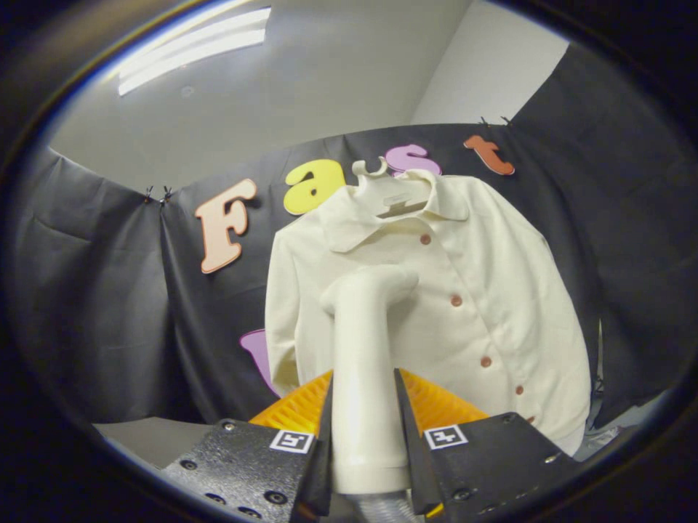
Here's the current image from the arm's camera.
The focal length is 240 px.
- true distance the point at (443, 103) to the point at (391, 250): 224.9 centimetres
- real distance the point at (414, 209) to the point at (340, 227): 11.9 centimetres
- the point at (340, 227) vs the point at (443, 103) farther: the point at (443, 103)
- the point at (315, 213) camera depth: 36.2 centimetres
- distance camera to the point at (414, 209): 34.2 centimetres
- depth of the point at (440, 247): 30.4 centimetres
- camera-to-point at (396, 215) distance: 34.1 centimetres
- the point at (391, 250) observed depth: 30.3 centimetres
